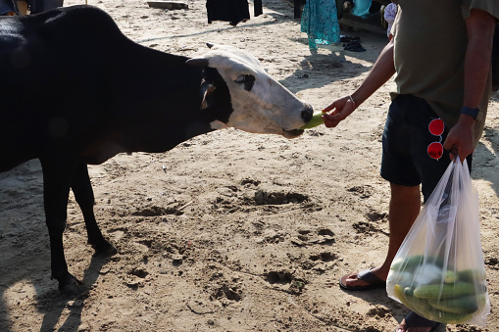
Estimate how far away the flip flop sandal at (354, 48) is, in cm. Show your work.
Endpoints: (343, 48), (364, 48)
Physical span ≈ 33.1 cm
Span in pixels = 364 - 343 = 21 px
Focal length ≈ 550 px
Distance from the camera = focal length × physical span / span in pixels = 550 × 33.1 / 21 = 866.9 cm
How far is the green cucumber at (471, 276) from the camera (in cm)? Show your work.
Endpoints: (457, 275), (486, 276)
Physical span ≈ 12.1 cm
Span in pixels = √((486 - 457)² + (276 - 275)²) = 29 px
Distance from the camera = focal length × physical span / span in pixels = 550 × 12.1 / 29 = 229.5 cm
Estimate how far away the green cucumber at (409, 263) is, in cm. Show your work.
Endpoints: (390, 266), (423, 261)
Physical span ≈ 14.2 cm
Span in pixels = √((423 - 390)² + (266 - 261)²) = 33 px
Distance from the camera = focal length × physical span / span in pixels = 550 × 14.2 / 33 = 236.7 cm
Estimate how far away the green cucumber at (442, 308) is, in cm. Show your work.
Endpoints: (394, 288), (477, 309)
Physical span ≈ 36.1 cm
Span in pixels = √((477 - 394)² + (309 - 288)²) = 86 px
Distance from the camera = focal length × physical span / span in pixels = 550 × 36.1 / 86 = 230.9 cm
